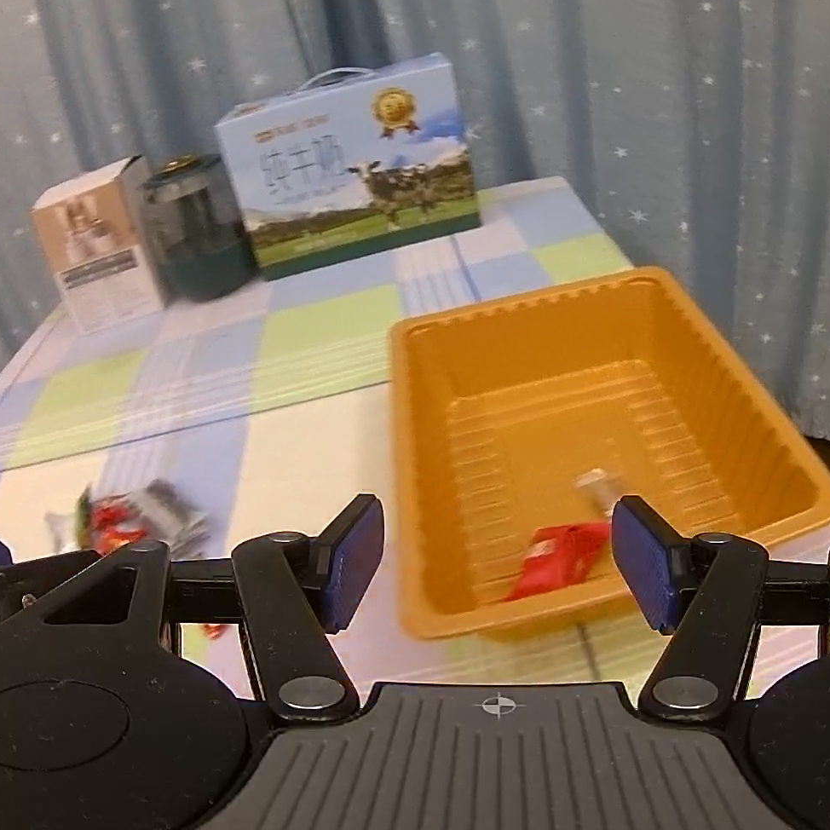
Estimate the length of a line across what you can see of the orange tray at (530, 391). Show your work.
True size ≈ 21.7 cm
Edge pixels: (397, 491), (779, 406)
Apparent size = √((779 − 397)² + (491 − 406)²) = 391 px
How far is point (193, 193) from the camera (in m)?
0.676
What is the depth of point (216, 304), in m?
0.718
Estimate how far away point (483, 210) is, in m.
0.810
